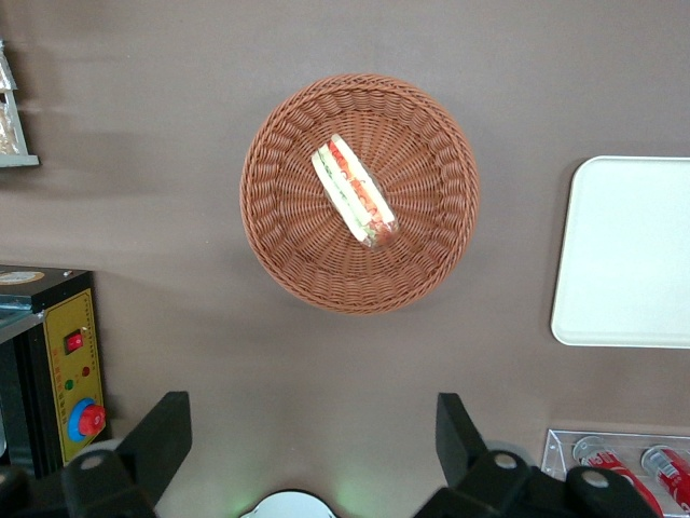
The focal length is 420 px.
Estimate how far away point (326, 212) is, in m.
0.560
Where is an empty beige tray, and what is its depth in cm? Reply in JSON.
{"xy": [632, 254], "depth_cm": 57.2}
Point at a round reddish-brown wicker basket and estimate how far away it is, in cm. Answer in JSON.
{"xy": [286, 243], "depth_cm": 56.7}
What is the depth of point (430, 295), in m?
0.597
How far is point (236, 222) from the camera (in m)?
0.580
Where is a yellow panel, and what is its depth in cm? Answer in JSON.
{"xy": [64, 379], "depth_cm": 55.1}
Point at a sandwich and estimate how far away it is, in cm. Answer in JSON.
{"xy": [354, 192], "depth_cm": 46.8}
